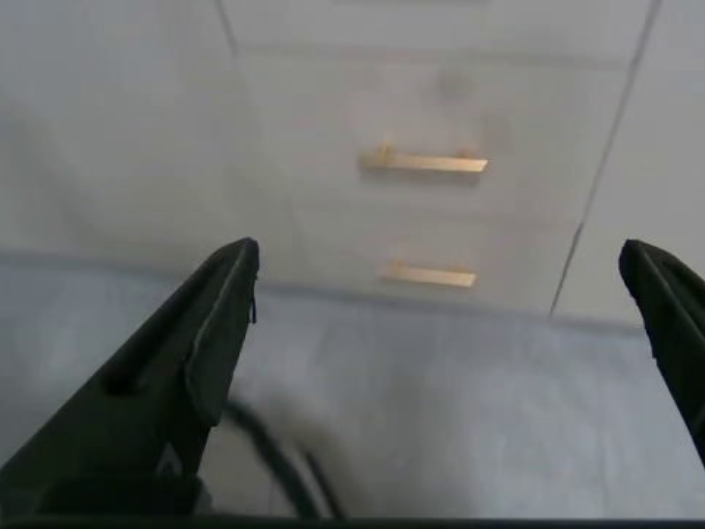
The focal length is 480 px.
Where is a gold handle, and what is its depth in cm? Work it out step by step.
Location: (395, 272)
Endpoints: (381, 269), (473, 280)
Apparent size = √((473 - 381)² + (280 - 269)²) = 93 px
True size ≈ 14.8 cm
Depth = focal length · true size / apparent size = 480 · 14.8 / 93 = 76.4 cm
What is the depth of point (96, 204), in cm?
78.1
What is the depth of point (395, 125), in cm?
55.3
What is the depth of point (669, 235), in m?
0.63
